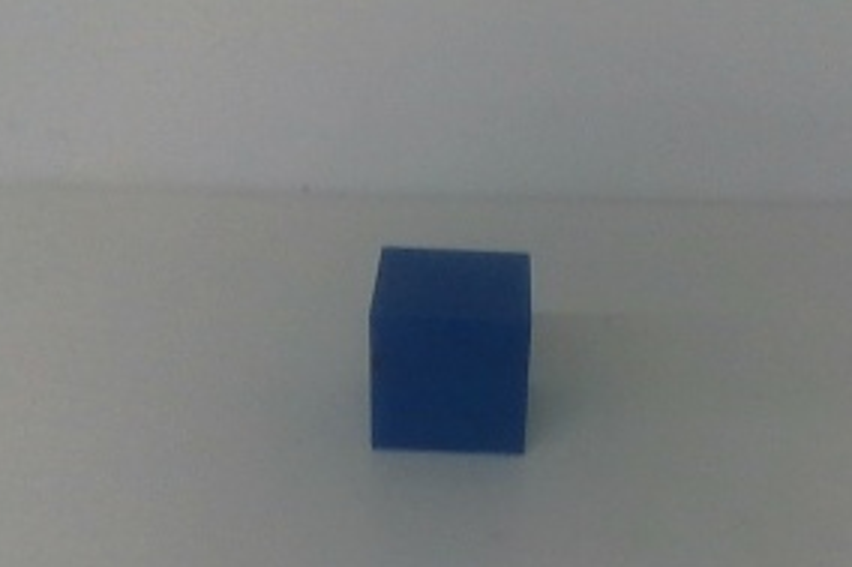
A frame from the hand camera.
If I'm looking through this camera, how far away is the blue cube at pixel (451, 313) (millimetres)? About 413 millimetres.
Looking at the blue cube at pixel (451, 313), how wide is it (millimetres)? Around 47 millimetres across.
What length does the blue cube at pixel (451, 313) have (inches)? It comes to about 2.6 inches.
